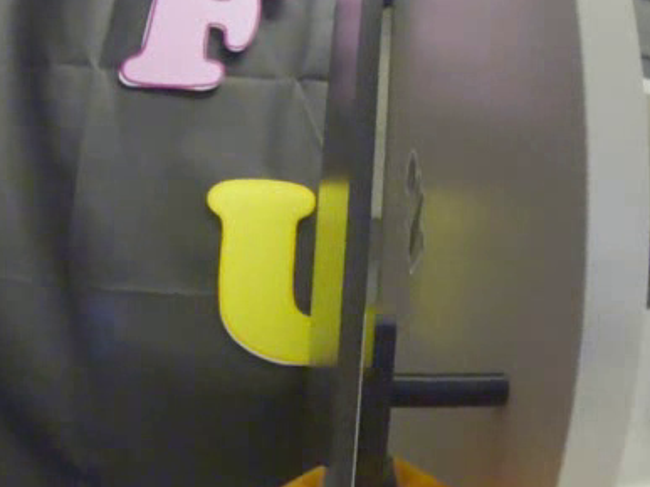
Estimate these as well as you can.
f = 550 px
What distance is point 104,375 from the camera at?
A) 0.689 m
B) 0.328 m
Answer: A
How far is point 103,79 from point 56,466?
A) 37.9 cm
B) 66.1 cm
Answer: B
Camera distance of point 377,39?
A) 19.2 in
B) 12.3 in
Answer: B
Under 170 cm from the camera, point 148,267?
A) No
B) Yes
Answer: B
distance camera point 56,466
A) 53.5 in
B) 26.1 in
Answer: B
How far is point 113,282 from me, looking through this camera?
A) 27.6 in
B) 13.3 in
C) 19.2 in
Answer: A
